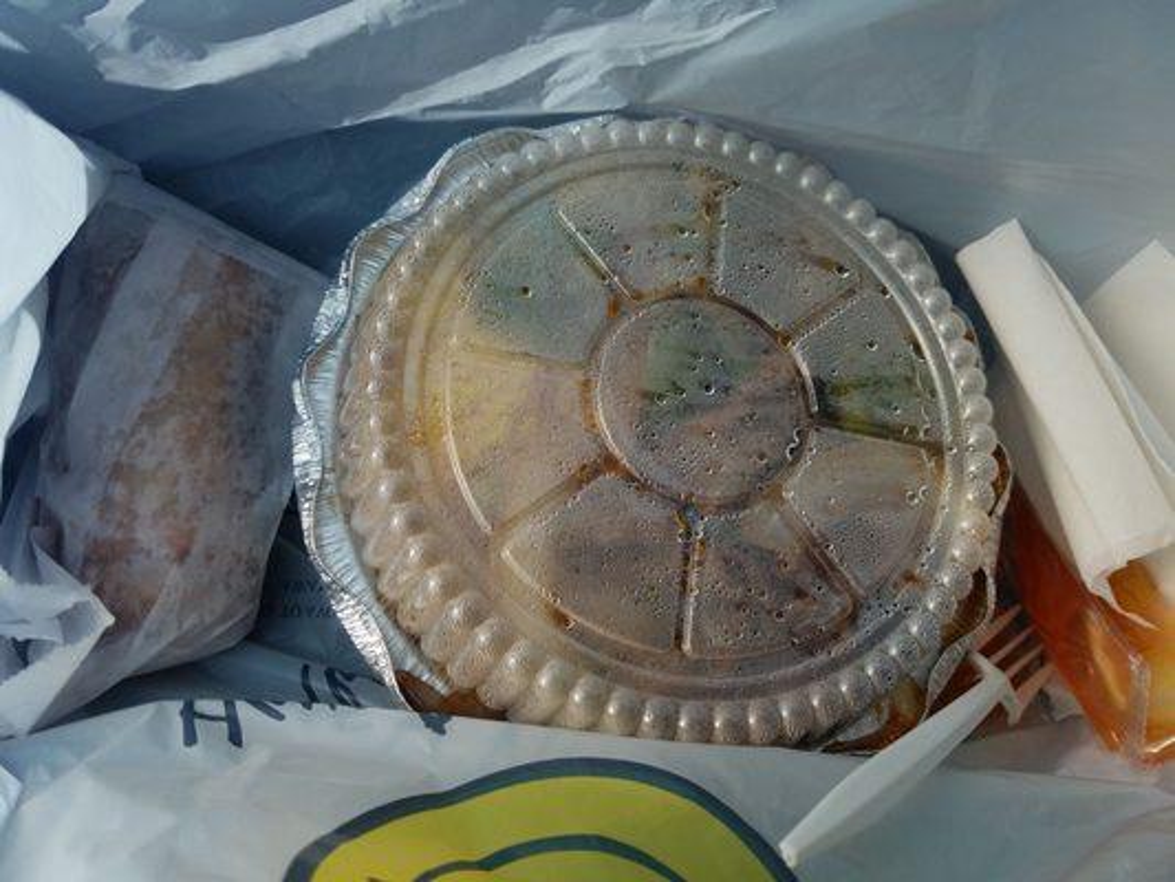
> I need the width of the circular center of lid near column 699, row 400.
Around 7.1 centimeters across.
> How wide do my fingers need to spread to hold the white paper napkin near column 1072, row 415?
About 5.9 centimeters, judging by the image.
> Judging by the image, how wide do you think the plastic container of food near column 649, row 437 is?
Something like 22.4 centimeters.
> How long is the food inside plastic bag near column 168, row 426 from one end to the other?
It comes to about 15.9 centimeters.
